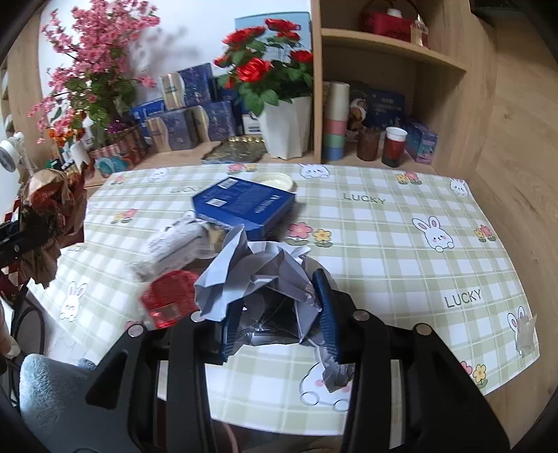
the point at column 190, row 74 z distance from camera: 594 mm
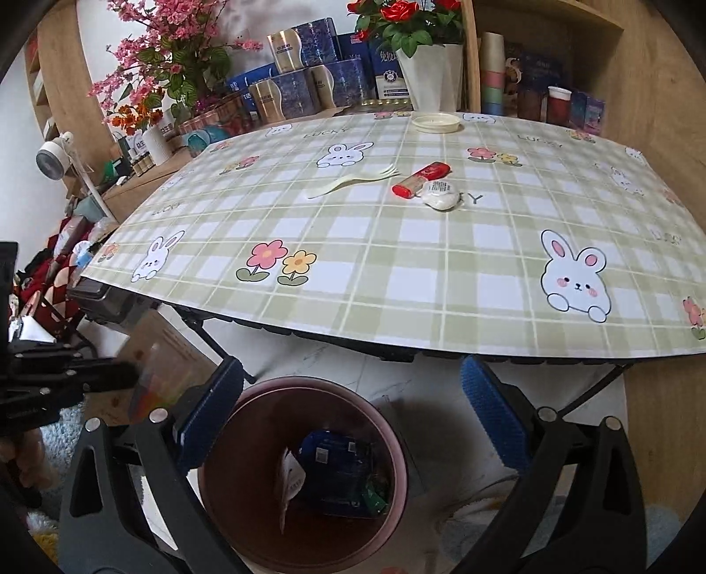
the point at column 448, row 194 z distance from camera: 242 mm
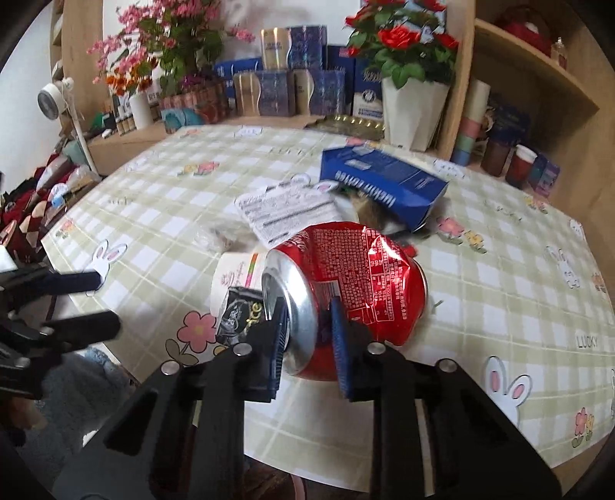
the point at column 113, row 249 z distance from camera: 248 mm
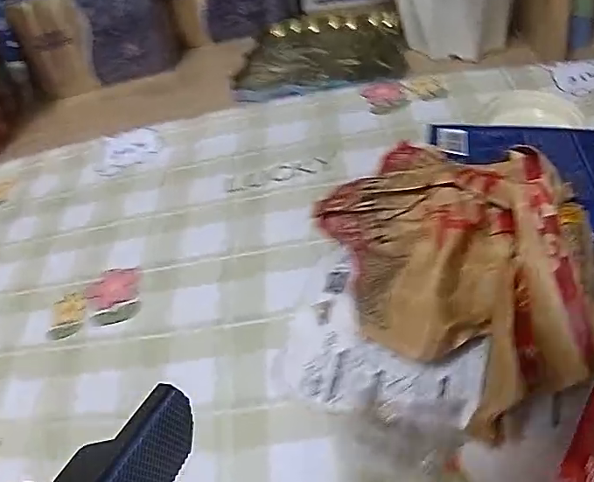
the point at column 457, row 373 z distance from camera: 251 mm
